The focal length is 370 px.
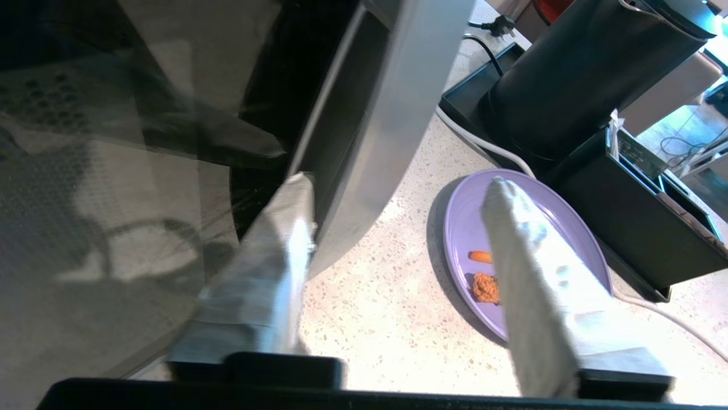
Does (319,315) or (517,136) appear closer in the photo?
(319,315)

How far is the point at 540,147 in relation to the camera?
437mm

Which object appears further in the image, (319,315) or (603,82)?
(603,82)

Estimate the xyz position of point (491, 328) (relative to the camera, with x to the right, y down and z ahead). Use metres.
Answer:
(0.106, 0.103, 0.306)

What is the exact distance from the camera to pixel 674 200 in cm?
40.3

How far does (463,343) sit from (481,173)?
0.175 meters

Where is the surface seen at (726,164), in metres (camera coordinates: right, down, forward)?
(1.843, -0.215, 1.837)

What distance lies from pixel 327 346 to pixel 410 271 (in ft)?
0.333

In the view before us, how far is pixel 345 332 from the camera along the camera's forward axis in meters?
0.285

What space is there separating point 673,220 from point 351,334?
348mm

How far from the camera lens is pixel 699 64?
1443mm

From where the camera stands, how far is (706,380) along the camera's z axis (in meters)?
0.395

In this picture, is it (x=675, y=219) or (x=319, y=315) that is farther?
(x=675, y=219)

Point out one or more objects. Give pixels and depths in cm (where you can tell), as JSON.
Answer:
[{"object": "black box", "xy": [631, 222], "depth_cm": 39.7}, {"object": "dark kettle", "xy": [569, 74], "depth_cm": 37.4}, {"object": "white cable", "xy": [483, 144]}, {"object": "curved silver handle", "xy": [387, 136]}]

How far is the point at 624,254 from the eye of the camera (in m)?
0.422

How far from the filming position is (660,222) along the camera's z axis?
37.8 cm

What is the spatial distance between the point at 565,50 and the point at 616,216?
0.189 meters

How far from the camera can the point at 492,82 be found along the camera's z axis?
1.648 ft
